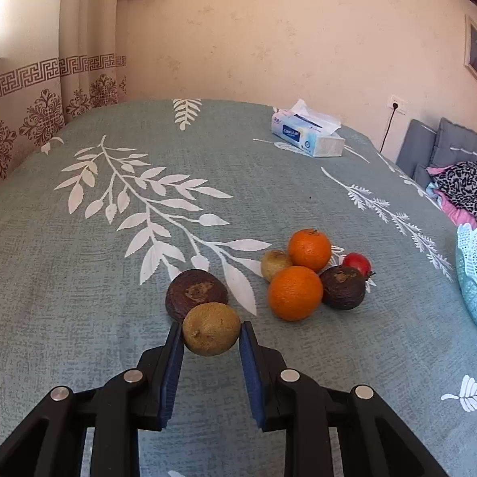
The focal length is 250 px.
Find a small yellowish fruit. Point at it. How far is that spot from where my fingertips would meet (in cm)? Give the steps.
Where the fingertips would meet: pixel (210, 330), depth ≈ 13.1 cm
Small yellowish fruit: pixel (275, 263), depth ≈ 18.3 cm
Forward = object depth - fingertip depth = 18.3 - 13.1 = 5.2 cm
Right of the fingertips ≈ 4.9 cm
Down from the fingertips ≈ -3.6 cm
Straight-line distance = sqrt(forward^2 + right^2 + down^2) = sqrt(5.2^2 + 4.9^2 + (-3.6)^2) = 8.0 cm
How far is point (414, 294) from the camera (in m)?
0.197
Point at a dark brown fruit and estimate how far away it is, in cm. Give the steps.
Position in the image: (196, 294)
Edges: (164, 302), (220, 281)
Size in pixels = sqrt((220 - 164)^2 + (302 - 281)^2) = 60 px
True size ≈ 3.9 cm
Depth = focal length * true size / size in pixels = 250 * 3.9 / 60 = 16.2 cm
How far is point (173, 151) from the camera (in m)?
0.334
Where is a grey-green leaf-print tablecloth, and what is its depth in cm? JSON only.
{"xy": [93, 261], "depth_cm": 18.9}
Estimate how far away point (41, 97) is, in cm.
33.5
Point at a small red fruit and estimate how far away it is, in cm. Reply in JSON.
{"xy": [358, 263], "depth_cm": 19.1}
